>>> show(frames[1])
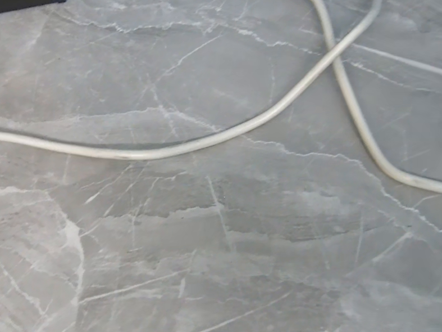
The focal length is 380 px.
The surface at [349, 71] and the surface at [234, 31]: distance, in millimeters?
94 mm
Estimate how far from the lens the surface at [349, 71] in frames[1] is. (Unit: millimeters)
291 mm
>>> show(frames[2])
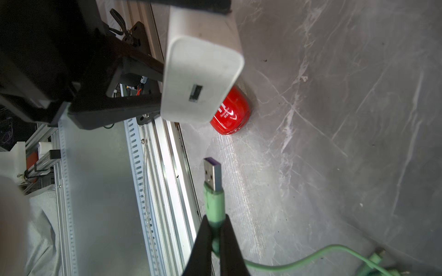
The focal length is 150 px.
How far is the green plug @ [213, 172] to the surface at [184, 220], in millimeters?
232 mm
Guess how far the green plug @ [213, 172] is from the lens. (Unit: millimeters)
75 mm
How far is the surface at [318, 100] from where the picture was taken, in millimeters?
175 mm
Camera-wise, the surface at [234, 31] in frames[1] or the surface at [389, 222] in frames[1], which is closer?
the surface at [389, 222] in frames[1]
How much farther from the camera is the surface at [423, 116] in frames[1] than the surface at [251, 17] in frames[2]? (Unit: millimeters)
59 mm
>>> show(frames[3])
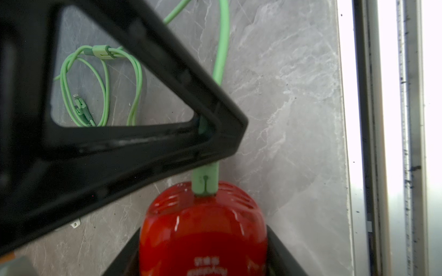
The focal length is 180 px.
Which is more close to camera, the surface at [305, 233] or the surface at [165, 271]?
the surface at [165, 271]
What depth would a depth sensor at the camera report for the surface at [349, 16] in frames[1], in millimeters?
313 mm
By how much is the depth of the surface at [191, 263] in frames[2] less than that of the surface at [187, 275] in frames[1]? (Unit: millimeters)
174 mm
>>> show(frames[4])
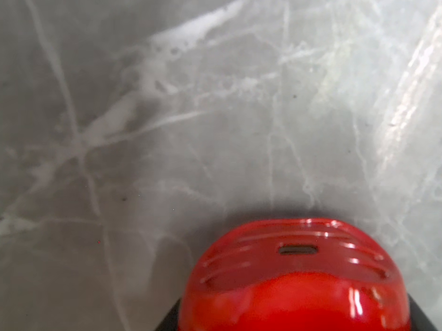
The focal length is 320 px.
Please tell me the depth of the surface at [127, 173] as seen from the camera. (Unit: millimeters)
92 mm
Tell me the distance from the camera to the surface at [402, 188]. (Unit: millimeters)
80 mm
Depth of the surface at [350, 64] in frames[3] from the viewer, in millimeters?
129 mm
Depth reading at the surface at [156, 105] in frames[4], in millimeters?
82 mm
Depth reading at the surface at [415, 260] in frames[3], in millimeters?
137 mm
